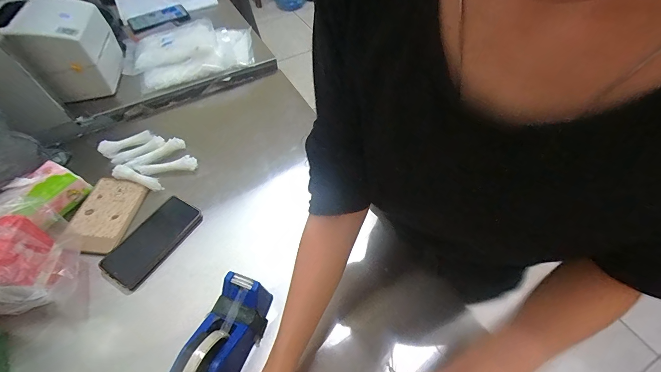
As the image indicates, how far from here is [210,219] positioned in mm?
628

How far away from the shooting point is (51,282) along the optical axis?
46.4 centimetres

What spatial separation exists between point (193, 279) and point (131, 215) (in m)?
0.172

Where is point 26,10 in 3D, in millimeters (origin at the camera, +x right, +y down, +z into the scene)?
(-747, -429, 751)

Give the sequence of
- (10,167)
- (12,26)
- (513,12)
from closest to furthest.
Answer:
(513,12), (10,167), (12,26)

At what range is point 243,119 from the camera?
76.2 cm

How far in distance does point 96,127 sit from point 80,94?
0.090 m

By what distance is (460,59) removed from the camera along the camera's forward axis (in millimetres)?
189

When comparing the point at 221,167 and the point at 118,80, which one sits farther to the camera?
the point at 118,80

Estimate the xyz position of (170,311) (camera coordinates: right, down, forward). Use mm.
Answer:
(-311, 243, 593)

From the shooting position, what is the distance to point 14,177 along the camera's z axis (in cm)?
56.7

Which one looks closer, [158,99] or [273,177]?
[273,177]

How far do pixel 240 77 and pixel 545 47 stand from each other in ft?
2.669

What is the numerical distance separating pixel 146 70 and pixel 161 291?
0.565m

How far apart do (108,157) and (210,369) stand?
21.02 inches

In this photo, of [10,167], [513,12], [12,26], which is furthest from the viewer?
[12,26]

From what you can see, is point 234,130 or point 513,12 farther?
point 234,130

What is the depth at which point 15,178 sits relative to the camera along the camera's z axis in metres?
0.558

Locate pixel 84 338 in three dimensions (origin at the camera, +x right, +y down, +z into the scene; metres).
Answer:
(-0.420, 0.260, 0.523)

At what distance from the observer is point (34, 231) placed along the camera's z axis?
1.530 ft

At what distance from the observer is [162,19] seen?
1.000 meters

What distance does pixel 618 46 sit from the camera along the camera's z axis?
140mm

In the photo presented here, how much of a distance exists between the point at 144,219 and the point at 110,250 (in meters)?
0.073
